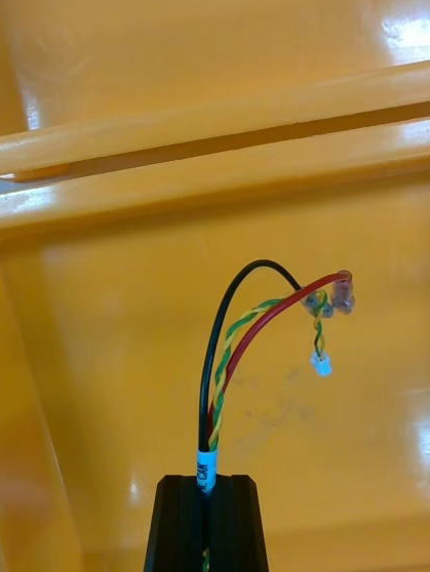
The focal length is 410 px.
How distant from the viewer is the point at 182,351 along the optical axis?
0.812ft

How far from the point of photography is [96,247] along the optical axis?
0.235m

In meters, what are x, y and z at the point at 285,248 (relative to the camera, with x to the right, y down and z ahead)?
(0.041, -0.022, 0.235)

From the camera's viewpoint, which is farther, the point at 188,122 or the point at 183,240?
the point at 183,240

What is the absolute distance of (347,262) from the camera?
9.32 inches

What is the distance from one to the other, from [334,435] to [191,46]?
244mm

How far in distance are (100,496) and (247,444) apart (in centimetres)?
10.7

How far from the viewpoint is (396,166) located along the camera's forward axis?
0.221 metres

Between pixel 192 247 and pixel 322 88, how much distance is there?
0.358 feet

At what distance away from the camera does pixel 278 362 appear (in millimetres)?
249

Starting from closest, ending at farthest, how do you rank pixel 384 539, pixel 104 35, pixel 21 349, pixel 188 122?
pixel 188 122, pixel 104 35, pixel 21 349, pixel 384 539

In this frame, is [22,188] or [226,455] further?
[226,455]

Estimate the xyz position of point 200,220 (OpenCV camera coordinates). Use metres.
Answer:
(-0.008, -0.037, 0.232)

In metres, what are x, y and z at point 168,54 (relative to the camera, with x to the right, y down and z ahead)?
(-0.025, -0.123, 0.215)

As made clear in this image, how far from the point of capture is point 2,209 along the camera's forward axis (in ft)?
0.553

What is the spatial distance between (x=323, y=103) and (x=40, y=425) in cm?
24.5

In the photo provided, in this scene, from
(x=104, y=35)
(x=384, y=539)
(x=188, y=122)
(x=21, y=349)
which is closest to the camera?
(x=188, y=122)

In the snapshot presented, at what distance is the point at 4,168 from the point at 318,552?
30.2cm

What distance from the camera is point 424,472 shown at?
26.4 cm

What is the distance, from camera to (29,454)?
24.1cm

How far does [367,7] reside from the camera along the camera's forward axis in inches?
8.28

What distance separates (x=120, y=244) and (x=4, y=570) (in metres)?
0.184

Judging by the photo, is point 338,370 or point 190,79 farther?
point 338,370
